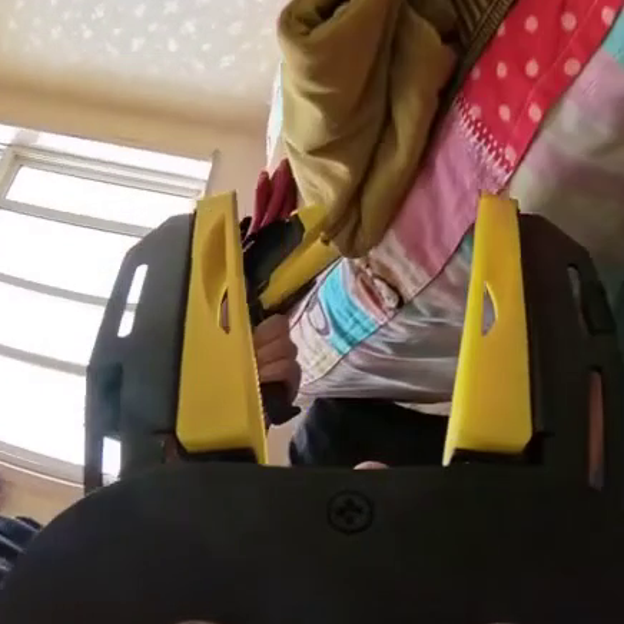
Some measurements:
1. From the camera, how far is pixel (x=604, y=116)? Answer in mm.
Pixel (x=604, y=116) sits about 136 mm away.
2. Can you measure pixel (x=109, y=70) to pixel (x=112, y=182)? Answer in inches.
28.2 in or so.
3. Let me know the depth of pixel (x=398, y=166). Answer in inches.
Roughly 9.5 in from the viewpoint.
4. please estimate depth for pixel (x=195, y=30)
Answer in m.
I'd say 1.710 m.
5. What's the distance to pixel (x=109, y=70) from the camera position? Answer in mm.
Looks like 1967 mm.
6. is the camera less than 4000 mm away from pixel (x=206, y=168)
yes
